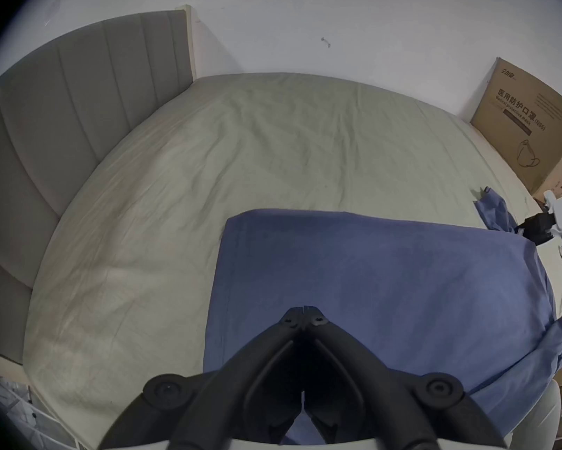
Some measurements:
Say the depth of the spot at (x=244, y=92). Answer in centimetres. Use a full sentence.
From where the picture was taken, the spot at (x=244, y=92) is about 51.5 cm away.
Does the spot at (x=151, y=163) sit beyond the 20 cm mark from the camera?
yes
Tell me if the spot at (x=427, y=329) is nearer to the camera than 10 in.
yes
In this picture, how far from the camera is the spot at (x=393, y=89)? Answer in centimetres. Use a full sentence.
The spot at (x=393, y=89) appears at a camera distance of 68.9 cm.
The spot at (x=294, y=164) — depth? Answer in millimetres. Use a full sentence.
In camera coordinates, the spot at (x=294, y=164) has a depth of 294 mm.
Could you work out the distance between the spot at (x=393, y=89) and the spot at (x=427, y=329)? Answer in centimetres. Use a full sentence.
The straight-line distance between the spot at (x=393, y=89) and the spot at (x=427, y=329) is 99.7 cm.
